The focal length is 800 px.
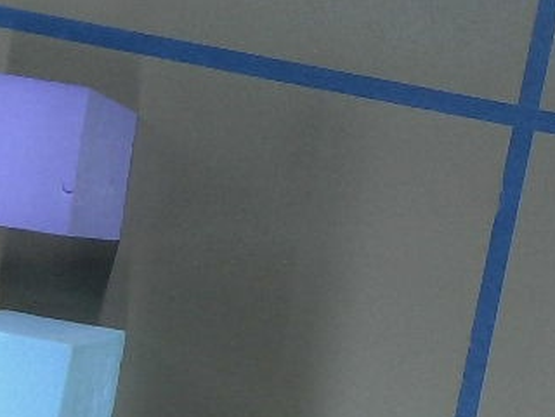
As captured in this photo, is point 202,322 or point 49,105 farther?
point 202,322

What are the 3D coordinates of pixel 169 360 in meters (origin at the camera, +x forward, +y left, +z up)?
(0.385, 0.051, -0.072)

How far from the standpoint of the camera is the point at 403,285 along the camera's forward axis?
0.371 meters

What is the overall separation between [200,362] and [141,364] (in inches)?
1.10

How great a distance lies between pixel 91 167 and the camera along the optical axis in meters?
0.347

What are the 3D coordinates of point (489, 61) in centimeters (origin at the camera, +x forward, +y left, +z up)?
(37.1, -10.0, 6.9)

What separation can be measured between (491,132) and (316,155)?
8.3 centimetres

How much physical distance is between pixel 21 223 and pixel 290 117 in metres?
0.128

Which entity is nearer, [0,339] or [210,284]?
[0,339]

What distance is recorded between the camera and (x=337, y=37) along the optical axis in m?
0.383

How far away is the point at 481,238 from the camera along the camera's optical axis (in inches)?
14.44

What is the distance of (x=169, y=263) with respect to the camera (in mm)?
388

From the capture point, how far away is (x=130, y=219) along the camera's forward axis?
0.392 m

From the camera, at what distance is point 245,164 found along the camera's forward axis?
0.386 m

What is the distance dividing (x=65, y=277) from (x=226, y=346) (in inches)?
3.29

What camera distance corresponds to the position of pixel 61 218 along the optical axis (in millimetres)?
333

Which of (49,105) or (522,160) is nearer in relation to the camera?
(49,105)

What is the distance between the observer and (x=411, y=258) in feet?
1.217

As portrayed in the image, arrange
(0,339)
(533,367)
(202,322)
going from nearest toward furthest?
1. (0,339)
2. (533,367)
3. (202,322)

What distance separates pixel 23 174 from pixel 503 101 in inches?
8.35

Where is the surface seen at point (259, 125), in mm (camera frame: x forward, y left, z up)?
(386, 8, 39)

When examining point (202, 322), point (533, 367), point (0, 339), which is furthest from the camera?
point (202, 322)

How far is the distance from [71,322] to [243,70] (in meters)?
0.144
